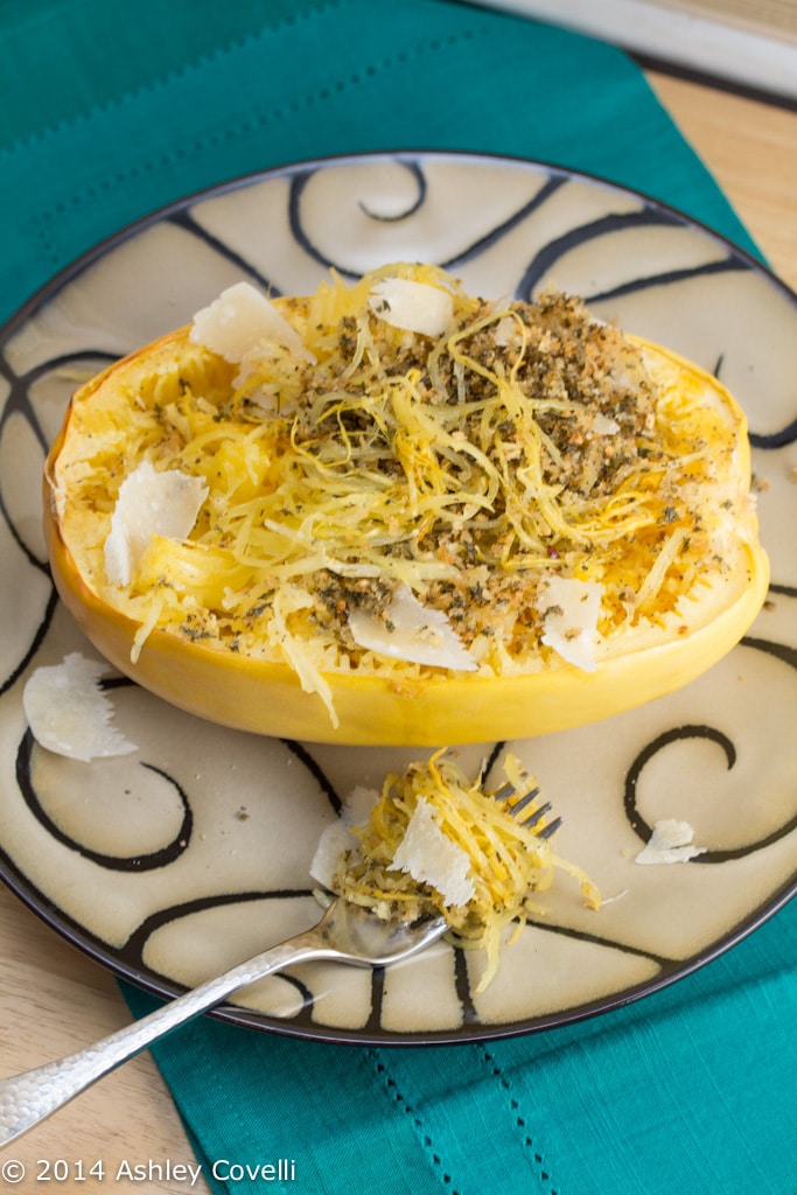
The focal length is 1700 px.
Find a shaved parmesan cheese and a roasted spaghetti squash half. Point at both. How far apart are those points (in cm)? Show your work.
Shaved parmesan cheese: at (411, 634), depth ≈ 45.4 cm
Roasted spaghetti squash half: at (403, 515), depth ≈ 46.3 cm
Gap across the image ≈ 3.2 cm
Depth gap = 46.3 - 45.4 = 0.9 cm
Total distance = √(gap across the image² + depth gap²) = √(3.2² + 0.9²) = 3.3 cm
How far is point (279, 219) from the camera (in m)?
0.58
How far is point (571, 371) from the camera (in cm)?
48.0
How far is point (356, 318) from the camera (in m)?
0.50
